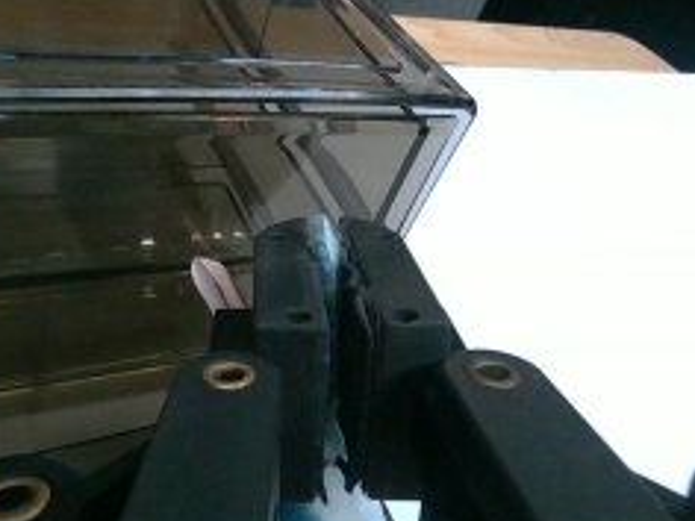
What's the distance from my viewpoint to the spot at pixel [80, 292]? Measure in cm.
Maybe 10.4 cm.
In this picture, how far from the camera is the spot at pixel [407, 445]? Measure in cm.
8.2 cm from the camera.
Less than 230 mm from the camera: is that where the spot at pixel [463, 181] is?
No.
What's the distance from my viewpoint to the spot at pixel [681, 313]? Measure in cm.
I'd estimate 28.1 cm.
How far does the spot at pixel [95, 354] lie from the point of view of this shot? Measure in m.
I'd estimate 0.118 m.
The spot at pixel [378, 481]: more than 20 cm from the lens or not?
No.
